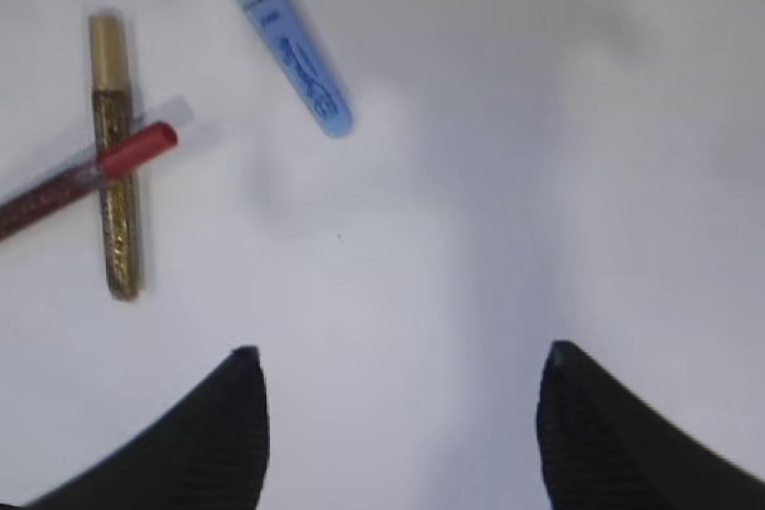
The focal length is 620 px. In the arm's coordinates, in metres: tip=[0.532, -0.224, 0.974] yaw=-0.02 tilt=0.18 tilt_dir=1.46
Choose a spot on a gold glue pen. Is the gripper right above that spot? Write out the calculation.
Gold glue pen: pixel (107, 41)
Where the gripper would land: (386, 191)
Gap right in the picture ~ -0.120 m
Gap up in the picture ~ 0.067 m
Picture right, in the arm's axes = (cos(yaw), sin(yaw)) = (cos(-0.02), sin(-0.02)) = (1.000, -0.020)
Picture up, in the arm's axes = (-sin(yaw), cos(yaw)) = (0.020, 1.000)
Move = gap right * picture right + gap up * picture up = -0.120 * (1.000, -0.020) + 0.067 * (0.020, 1.000) = (-0.119, 0.069) m
Goal = tip + move = (0.532, -0.224) + (-0.119, 0.069) = (0.413, -0.155) m
Length of the move = sqrt((-0.119)**2 + 0.069**2) = 0.138 m
Lined up (within 0.02 m)? 0.138 >= 0.02, so no
